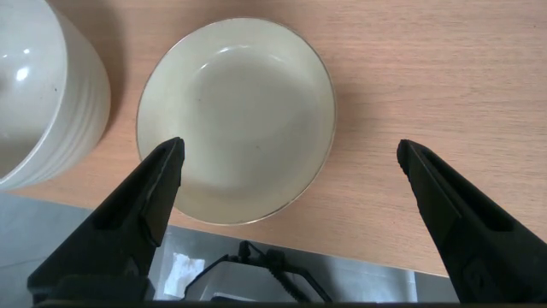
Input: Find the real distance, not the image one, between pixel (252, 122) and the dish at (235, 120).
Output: 0.016 m or so.
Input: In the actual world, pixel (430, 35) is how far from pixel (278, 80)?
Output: 0.132 m
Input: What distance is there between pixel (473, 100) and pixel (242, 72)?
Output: They're about 0.191 m apart.
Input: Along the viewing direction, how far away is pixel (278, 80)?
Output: Maybe 0.250 m.
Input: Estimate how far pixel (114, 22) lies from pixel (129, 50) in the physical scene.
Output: Best guess: 0.042 m.
